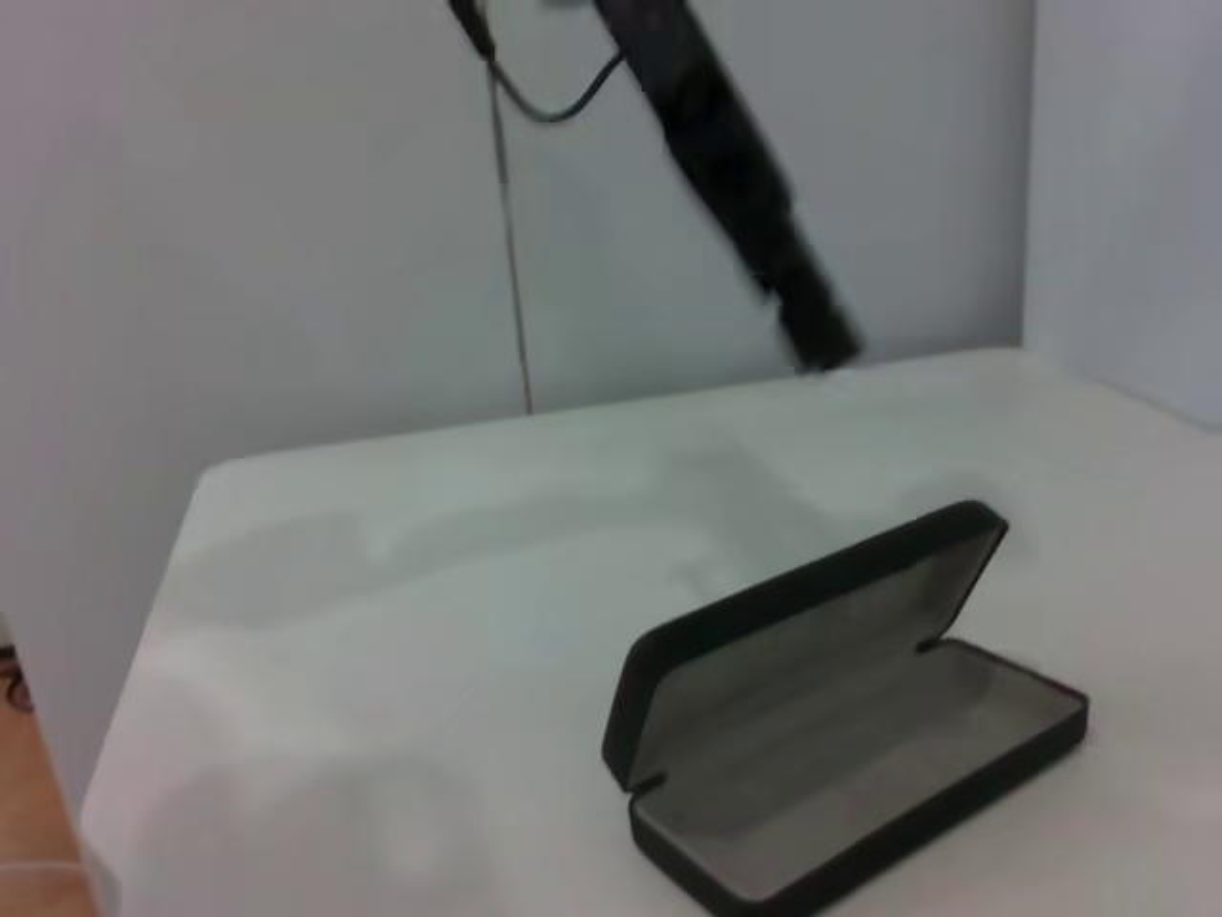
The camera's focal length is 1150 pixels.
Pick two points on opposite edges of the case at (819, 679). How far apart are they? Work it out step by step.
Actual size ≈ 10.1 cm
Edge pixels: (773, 578), (900, 854)
Size in the image = sqrt((900 - 773)^2 + (854 - 578)^2) = 304 px
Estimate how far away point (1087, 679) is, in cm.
47.9
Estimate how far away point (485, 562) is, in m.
0.608
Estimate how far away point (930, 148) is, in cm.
84.6
